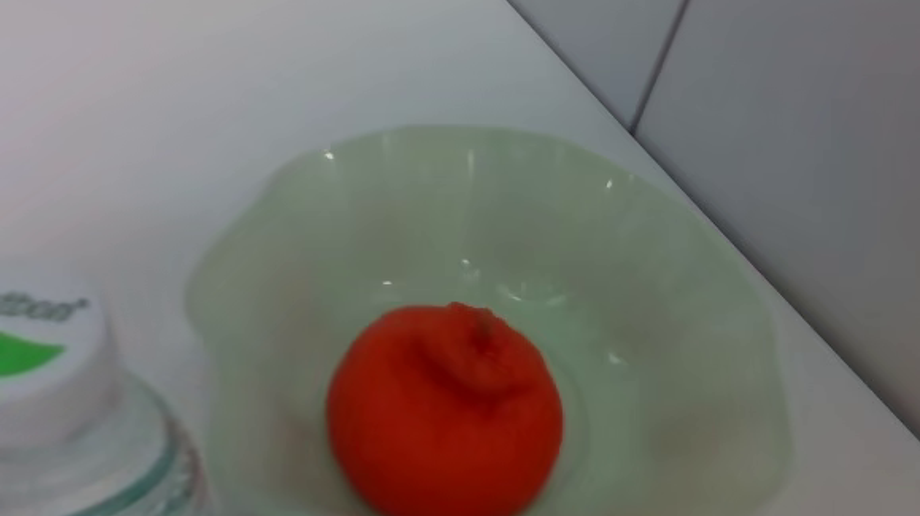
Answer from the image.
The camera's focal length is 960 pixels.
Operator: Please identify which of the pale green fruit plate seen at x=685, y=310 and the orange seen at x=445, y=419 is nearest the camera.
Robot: The orange
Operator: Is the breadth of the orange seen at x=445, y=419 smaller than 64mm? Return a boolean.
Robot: False
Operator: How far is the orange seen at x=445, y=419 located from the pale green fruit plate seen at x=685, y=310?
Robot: 13cm
